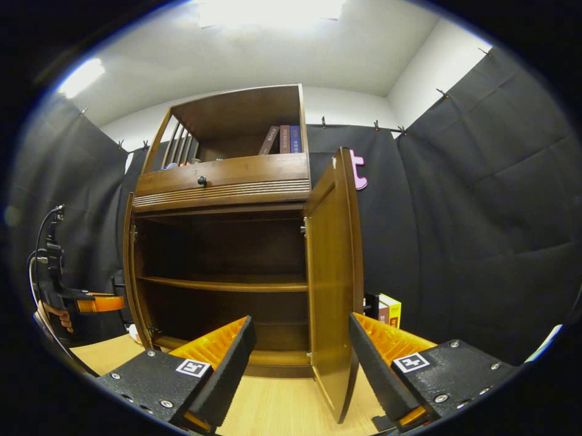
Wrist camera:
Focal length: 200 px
(1) From where the camera stands, is the spot at (294, 282) or the spot at (382, 213) closer?
Solution: The spot at (294, 282)
(2) From where the camera stands, is the spot at (346, 309) or the spot at (410, 319) closer?
Solution: The spot at (346, 309)
(3) From where the camera stands, is the spot at (176, 152) or the spot at (280, 176) closer?
Solution: The spot at (280, 176)
(4) Need depth of the spot at (416, 125) from the camera. Round it.
Solution: 41 inches
(5) In three-dimensional space, how far apart are the spot at (382, 213) and the spot at (416, 125)? Round it.
Solution: 31 inches
(6) Report the point-to-point distance between the spot at (410, 319) and the spot at (280, 176). Round it.
Solution: 45 inches
(7) How far do you reckon the spot at (294, 282) is from the spot at (346, 309)? Round it.
Solution: 15 inches
